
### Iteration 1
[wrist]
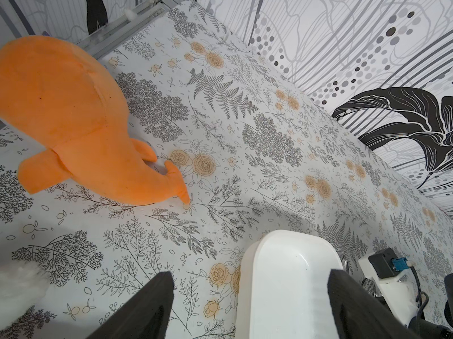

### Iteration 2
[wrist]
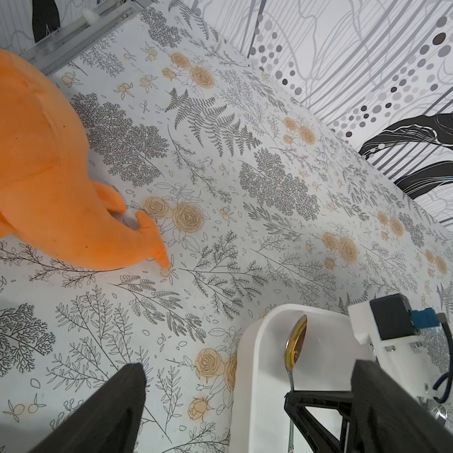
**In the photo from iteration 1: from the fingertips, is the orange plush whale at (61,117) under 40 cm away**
yes

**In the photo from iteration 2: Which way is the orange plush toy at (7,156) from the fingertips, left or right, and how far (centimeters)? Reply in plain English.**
17.5 cm left, approximately.

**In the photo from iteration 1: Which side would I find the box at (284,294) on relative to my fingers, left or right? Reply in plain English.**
That's right.

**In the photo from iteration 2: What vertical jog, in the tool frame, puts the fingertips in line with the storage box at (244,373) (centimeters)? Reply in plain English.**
Just 14.9 cm down.

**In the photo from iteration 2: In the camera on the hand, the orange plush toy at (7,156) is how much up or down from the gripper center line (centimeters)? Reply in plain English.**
The orange plush toy at (7,156) is 4.7 cm up.

